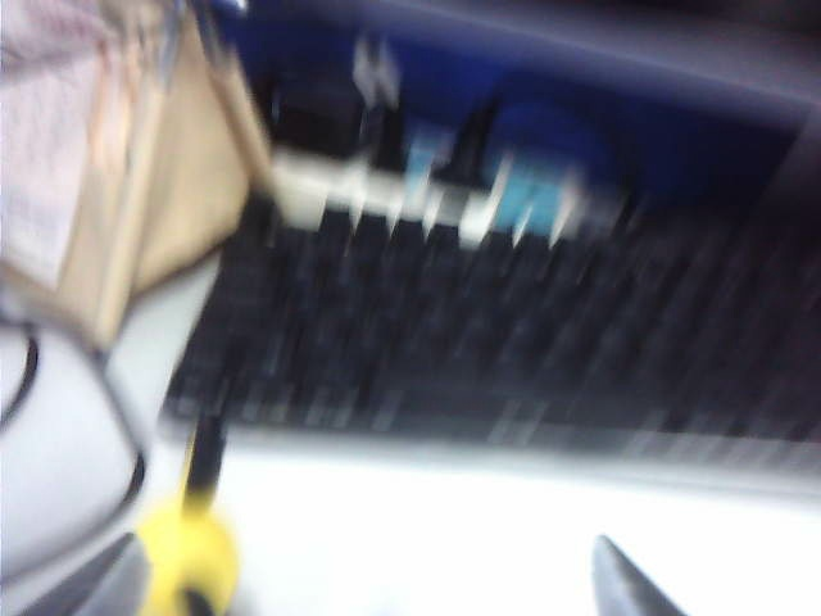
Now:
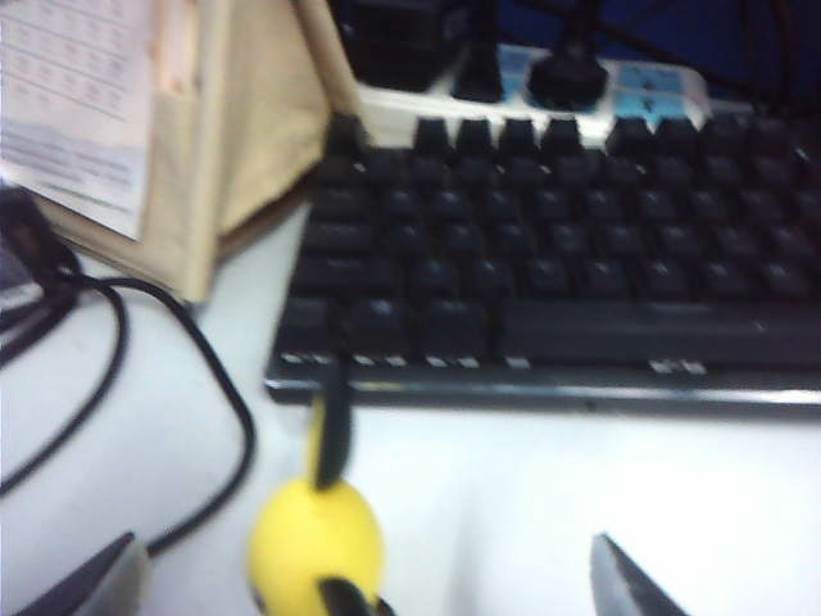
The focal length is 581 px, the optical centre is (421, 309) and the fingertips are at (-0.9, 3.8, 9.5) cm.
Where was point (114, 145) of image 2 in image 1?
[45, 208]
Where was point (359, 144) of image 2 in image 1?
[272, 225]
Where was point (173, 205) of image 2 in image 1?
[92, 263]
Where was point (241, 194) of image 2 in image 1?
[156, 254]
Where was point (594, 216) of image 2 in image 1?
[458, 308]
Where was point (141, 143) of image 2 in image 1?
[69, 209]
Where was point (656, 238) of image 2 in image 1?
[504, 331]
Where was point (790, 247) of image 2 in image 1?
[606, 349]
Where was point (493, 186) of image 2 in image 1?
[381, 273]
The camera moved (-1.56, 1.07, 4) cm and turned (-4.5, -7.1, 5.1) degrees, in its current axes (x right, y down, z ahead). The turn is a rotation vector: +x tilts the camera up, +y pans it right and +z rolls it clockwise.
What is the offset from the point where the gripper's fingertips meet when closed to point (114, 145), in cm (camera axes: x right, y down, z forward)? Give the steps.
Same point in image 1: (45, 208)
Lens distortion: small
Without the rotation = (45, 208) rotated by (4.5, 7.1, -5.1) degrees = (127, 198)
Parallax in y = 198 - 145 = 53 px
Pixels from centre = 198 - 309 = -111 px
Depth = (focal length × move down - pixels from centre × move ahead) / parallax = (581 × 1.07 - (-111) × 4) / 53 = (621.67 - (-444)) / 53 = 1065.67 / 53 = 20.1 cm
Right of the camera = (x - centre x) × depth / focal length = (114 - 421) × 20.1 / 581 = -10.6 cm
Down from the camera = (y - centre y) × depth / focal length = (145 - 309) × 20.1 / 581 = -5.7 cm
From the fingertips = (right, down, depth) - fingertips = (-10.6, -5.7, 20.1) - (-0.9, 3.8, 9.5) = (-9.7, -9.5, 10.6) cm
Would closing now pinch that exact spot? no
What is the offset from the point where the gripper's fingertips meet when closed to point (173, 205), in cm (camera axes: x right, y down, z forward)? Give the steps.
Same point in image 1: (92, 263)
Lens distortion: small
Without the rotation = (92, 263) rotated by (4.5, 7.1, -5.1) degrees = (175, 246)
Parallax in y = 246 - 205 = 41 px
Pixels from centre = 246 - 309 = -63 px
Depth = (focal length × move down - pixels from centre × move ahead) / parallax = (581 × 1.07 - (-63) × 4) / 41 = (621.67 - (-252)) / 41 = 873.67 / 41 = 21.3 cm
Right of the camera = (x - centre x) × depth / focal length = (173 - 421) × 21.3 / 581 = -9.1 cm
Down from the camera = (y - centre y) × depth / focal length = (205 - 309) × 21.3 / 581 = -3.8 cm
From the fingertips = (right, down, depth) - fingertips = (-9.1, -3.8, 21.3) - (-0.9, 3.8, 9.5) = (-8.2, -7.6, 11.8) cm
Would closing now pinch that exact spot? no
